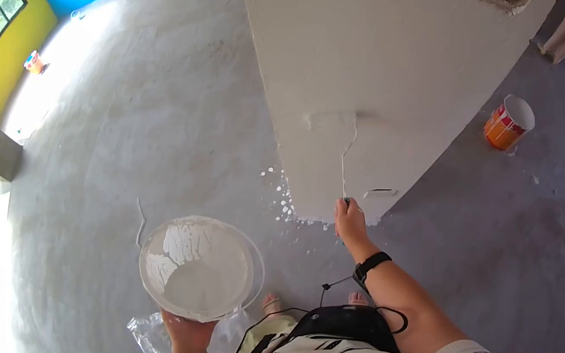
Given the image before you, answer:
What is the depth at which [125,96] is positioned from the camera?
1.983 meters

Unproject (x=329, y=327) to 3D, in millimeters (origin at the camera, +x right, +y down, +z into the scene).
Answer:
(77, 271, 413)

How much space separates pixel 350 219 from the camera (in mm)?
534

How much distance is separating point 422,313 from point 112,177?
2003 millimetres

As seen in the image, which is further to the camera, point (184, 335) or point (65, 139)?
point (65, 139)

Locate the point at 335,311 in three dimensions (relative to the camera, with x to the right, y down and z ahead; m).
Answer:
(0.091, 0.246, 0.432)

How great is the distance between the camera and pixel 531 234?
1229mm

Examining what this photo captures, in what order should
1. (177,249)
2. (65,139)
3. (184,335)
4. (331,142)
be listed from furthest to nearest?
(65,139) → (331,142) → (177,249) → (184,335)

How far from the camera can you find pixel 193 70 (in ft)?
6.570

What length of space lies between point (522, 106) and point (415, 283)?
67.46 inches

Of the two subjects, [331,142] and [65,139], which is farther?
[65,139]

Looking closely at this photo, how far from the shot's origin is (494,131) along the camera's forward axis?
1435 millimetres

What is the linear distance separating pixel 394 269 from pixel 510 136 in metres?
1.672

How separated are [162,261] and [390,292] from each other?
1.304 feet

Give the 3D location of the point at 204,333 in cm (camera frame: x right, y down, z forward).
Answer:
(-15.0, 28.7, 41.0)

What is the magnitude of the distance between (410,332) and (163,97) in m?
2.136

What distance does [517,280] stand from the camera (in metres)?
1.125

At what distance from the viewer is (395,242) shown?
4.470 feet

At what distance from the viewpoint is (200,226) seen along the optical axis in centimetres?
44.7

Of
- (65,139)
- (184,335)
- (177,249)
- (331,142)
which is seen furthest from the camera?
(65,139)

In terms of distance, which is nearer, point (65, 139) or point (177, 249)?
point (177, 249)

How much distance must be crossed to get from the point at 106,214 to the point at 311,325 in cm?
176.7

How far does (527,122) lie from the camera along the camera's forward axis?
1189mm
